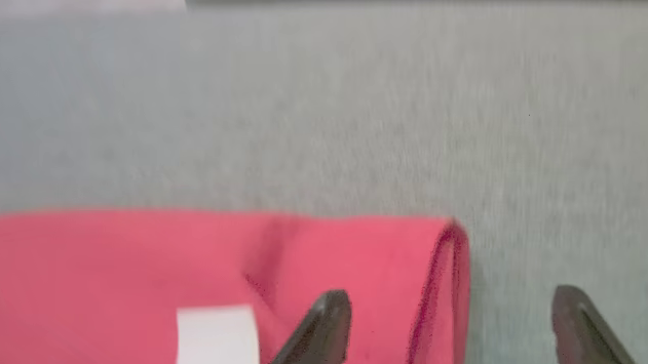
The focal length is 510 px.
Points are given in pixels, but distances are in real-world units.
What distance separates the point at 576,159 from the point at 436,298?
0.085 metres

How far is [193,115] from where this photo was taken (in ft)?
0.828

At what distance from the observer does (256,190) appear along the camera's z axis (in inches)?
8.31

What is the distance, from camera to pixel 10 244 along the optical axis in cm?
20.6

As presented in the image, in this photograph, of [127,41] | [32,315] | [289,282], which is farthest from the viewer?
[127,41]

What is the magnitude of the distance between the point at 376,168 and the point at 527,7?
0.432ft

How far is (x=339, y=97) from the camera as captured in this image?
23.6 centimetres

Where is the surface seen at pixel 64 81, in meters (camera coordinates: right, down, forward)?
(-0.129, -0.049, 0.303)

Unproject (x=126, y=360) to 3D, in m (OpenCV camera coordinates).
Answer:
(-0.056, 0.052, 0.155)

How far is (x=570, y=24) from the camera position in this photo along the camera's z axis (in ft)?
0.784

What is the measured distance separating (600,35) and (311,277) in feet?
0.593

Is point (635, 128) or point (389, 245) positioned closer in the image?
point (389, 245)

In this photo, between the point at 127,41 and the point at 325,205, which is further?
the point at 127,41

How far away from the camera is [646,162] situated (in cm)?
17.1

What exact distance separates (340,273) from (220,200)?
0.250 feet

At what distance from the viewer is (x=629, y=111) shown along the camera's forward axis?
19.0 centimetres

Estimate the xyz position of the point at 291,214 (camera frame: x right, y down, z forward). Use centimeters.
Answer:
(-1.2, 1.3, 19.9)

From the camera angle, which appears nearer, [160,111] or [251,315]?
[251,315]

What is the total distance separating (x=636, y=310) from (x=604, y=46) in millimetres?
135

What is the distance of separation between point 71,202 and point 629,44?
9.93 inches

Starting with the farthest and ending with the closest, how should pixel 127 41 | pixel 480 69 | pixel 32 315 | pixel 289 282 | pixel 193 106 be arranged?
pixel 127 41 > pixel 193 106 > pixel 480 69 > pixel 32 315 > pixel 289 282

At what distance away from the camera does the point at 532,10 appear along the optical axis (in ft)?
0.836

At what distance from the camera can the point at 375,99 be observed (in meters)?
0.229
